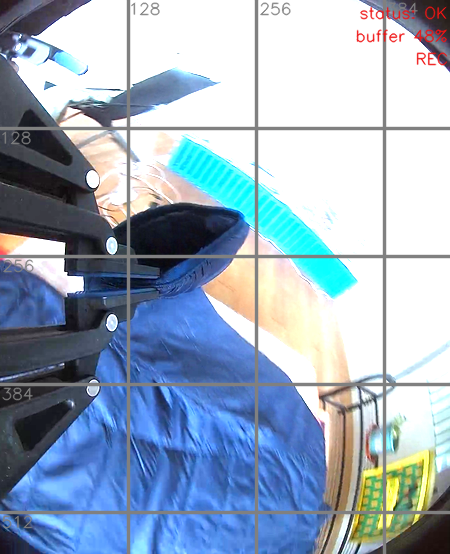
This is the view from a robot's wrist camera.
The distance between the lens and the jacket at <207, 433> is 17.2 centimeters.
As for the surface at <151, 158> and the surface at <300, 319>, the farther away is the surface at <151, 158>.
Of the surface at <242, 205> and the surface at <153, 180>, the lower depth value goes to the surface at <153, 180>.
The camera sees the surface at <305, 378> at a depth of 34.1 centimeters.
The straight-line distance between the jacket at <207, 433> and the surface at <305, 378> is 25.1 centimeters.
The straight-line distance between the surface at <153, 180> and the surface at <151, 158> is 34.6 centimeters.
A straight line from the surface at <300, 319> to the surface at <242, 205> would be 88.6 centimeters long.
